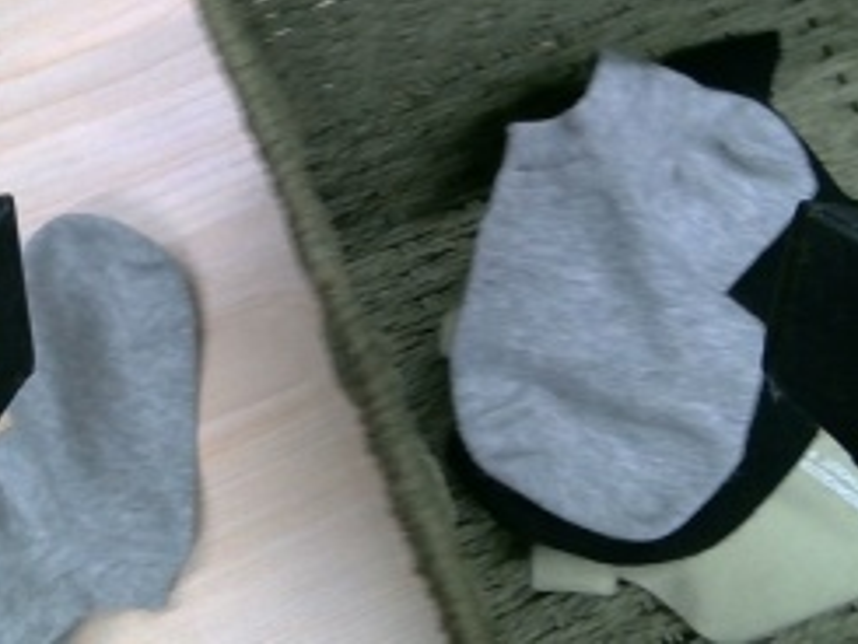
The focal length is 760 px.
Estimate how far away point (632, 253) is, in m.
0.193
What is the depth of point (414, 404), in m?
0.242
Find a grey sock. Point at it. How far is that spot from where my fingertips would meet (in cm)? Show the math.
Where the fingertips would meet: at (414, 238), depth: about 11.2 cm
Grey sock: at (607, 344), depth: about 19.3 cm
Ahead = object depth - fingertip depth = 19.3 - 11.2 = 8.1 cm
Right of the fingertips: about 5.6 cm
Down from the fingertips: about 2.9 cm
Distance = sqrt(ahead^2 + right^2 + down^2) = sqrt(8.1^2 + 5.6^2 + 2.9^2) = 10.3 cm
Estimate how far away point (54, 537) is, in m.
0.243
